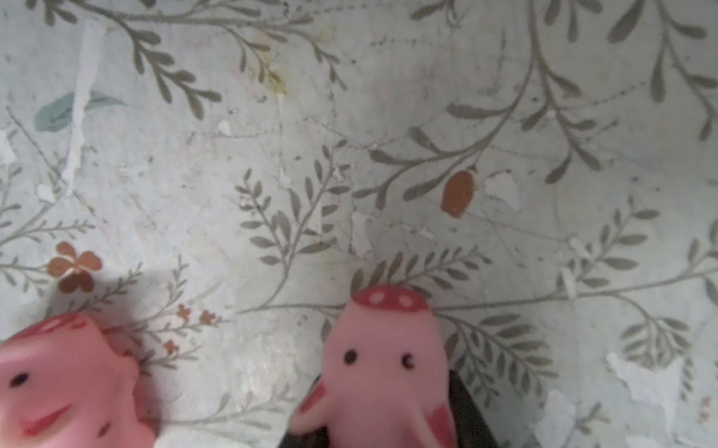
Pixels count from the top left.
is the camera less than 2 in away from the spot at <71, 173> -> No.
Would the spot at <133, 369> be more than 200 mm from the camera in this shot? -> No.
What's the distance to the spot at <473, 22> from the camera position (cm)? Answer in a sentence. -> Relative to the camera, the spot at <473, 22> sits at a depth of 8.0 cm.
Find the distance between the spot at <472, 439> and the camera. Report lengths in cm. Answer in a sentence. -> In this image, the depth of the spot at <472, 439> is roughly 7.3 cm.
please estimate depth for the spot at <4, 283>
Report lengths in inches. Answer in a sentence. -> The distance from the camera to the spot at <4, 283> is 4.4 in.
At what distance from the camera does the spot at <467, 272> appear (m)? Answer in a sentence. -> The range from the camera to the spot at <467, 272> is 0.093 m.
